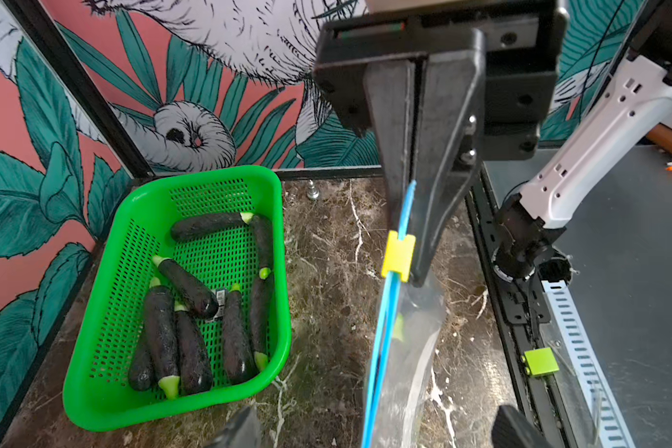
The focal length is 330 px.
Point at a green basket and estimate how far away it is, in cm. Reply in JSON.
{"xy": [104, 405], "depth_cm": 40.8}
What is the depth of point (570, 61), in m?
0.630
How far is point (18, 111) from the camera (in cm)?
52.9
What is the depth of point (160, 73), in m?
0.624
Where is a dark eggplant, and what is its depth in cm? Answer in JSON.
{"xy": [195, 293], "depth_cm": 51.5}
